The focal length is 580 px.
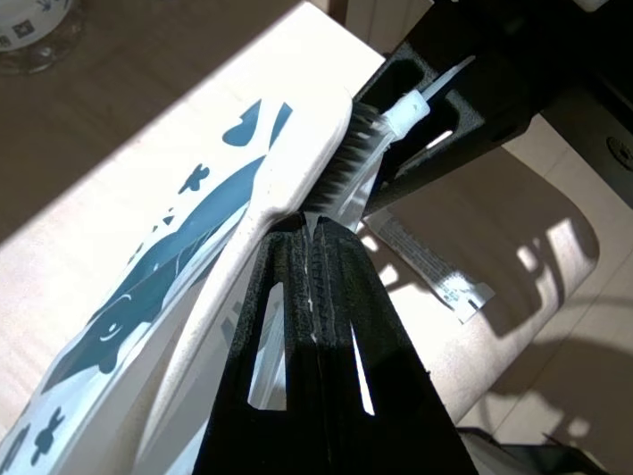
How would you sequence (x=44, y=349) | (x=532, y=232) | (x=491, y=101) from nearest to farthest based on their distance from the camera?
1. (x=491, y=101)
2. (x=44, y=349)
3. (x=532, y=232)

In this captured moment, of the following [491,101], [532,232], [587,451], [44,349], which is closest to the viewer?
[491,101]

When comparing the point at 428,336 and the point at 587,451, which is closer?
the point at 428,336

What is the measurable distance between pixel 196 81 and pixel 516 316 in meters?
0.199

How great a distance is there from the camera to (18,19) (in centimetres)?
27.1

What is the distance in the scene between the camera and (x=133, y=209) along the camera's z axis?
0.280 metres

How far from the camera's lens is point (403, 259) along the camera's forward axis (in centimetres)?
27.5

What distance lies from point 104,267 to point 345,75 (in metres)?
0.160

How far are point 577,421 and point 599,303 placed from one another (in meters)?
0.212

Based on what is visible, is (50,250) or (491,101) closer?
(491,101)

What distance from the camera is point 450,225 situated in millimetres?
285

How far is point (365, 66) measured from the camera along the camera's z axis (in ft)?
1.045

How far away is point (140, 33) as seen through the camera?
1.047ft

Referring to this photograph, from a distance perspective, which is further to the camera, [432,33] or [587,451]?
[587,451]

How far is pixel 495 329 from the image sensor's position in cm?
27.1

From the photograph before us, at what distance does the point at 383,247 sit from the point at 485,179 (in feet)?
0.209

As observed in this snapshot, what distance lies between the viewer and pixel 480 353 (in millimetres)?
267

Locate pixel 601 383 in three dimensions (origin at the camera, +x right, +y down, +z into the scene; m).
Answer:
(0.473, 0.245, 1.012)

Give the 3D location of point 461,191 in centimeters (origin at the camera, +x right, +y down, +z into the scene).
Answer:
(7.0, -2.2, 29.2)

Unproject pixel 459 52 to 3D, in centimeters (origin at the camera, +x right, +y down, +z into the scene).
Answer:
(3.6, -4.7, 15.4)

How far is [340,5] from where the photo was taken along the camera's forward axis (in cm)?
33.4

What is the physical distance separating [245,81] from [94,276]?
0.129 metres

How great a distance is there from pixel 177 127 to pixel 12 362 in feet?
0.460
